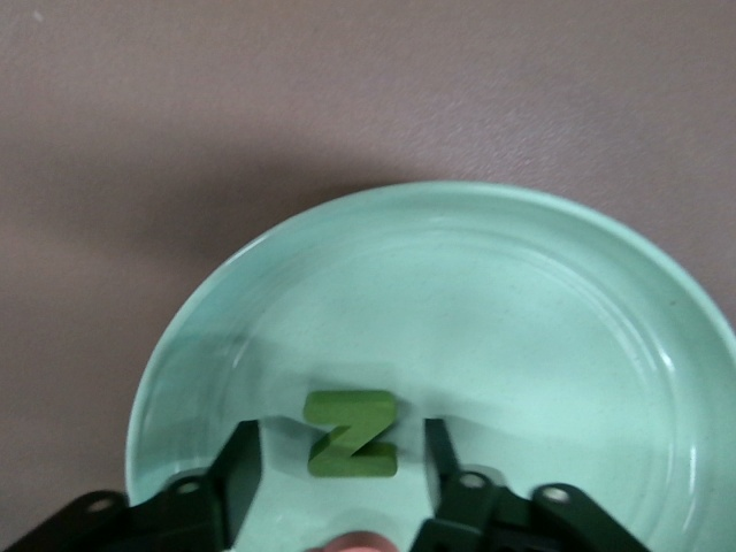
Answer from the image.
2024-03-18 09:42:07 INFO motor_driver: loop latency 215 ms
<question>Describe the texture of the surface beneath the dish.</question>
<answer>It looks plain and brownish, with a fine, slightly grainy texture and a soft sheen.</answer>
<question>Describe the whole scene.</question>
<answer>A pale green plate sits on a brownish surface, with a green letter-shaped piece lying on it. Two black gripper fingers reach in from the bottom on either side of the piece, and part of a pinkish object shows at the bottom edge.</answer>
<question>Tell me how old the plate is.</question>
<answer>The photo can't show how old the plate is.</answer>
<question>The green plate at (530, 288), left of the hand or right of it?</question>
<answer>right</answer>
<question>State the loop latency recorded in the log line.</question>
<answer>The recorded loop latency is 215 ms.</answer>
